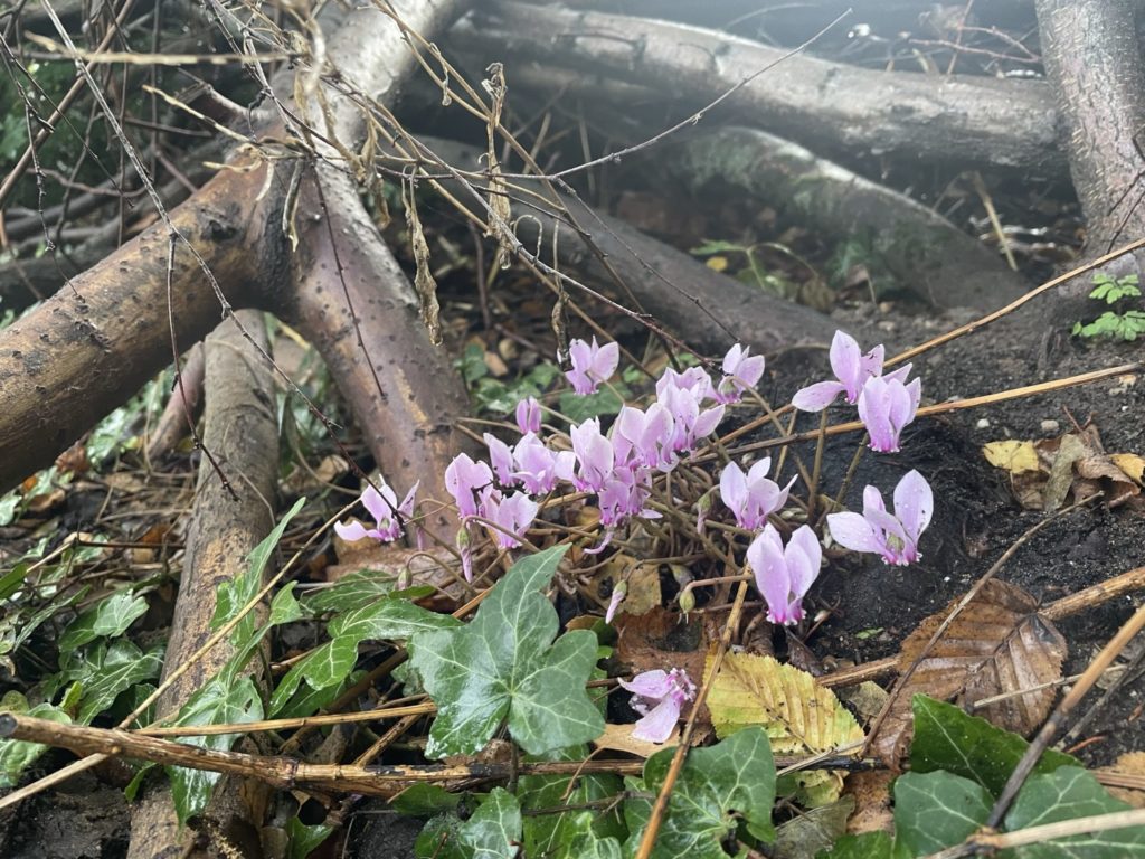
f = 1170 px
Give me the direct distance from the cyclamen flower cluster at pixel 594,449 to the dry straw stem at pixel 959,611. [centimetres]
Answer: Just about 15.8 cm.
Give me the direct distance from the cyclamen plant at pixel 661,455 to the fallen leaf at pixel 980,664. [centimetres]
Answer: Just about 15.1 cm.
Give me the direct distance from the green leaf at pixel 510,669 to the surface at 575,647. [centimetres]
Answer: Just about 2.8 cm.
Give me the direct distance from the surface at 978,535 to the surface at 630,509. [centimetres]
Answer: Just about 16.2 cm.
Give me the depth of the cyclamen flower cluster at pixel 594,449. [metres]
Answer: Maybe 0.475 m.
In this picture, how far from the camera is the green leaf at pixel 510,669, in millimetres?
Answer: Depth: 443 mm.
